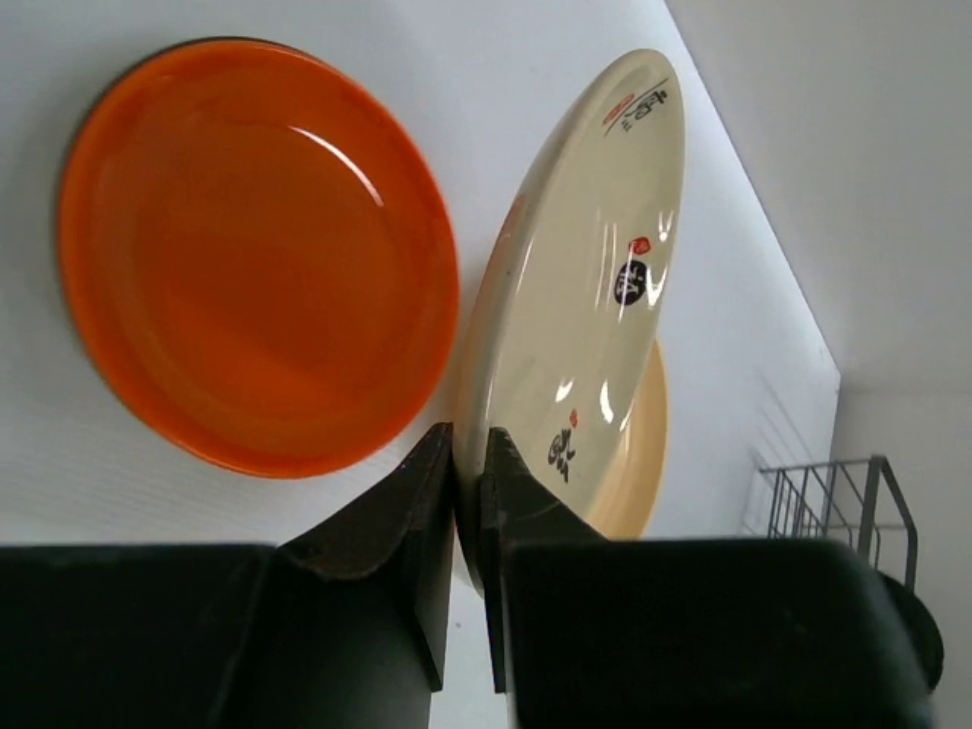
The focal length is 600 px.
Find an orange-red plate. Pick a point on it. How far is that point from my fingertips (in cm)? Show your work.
Where the fingertips would meet: at (467, 438), depth ≈ 14.9 cm
Orange-red plate: at (261, 274), depth ≈ 21.9 cm
Forward = object depth − fingertip depth = 21.9 − 14.9 = 7.0 cm
Right of the fingertips ≈ -7.9 cm
Down from the fingertips ≈ -5.3 cm
Total distance = √(forward² + right² + down²) = √(7.0² + (-7.9)² + (-5.3)²) = 11.8 cm
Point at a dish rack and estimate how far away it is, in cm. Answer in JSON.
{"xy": [866, 492], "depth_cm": 52.6}
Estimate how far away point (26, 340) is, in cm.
17.5
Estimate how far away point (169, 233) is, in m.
0.195
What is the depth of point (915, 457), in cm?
81.1
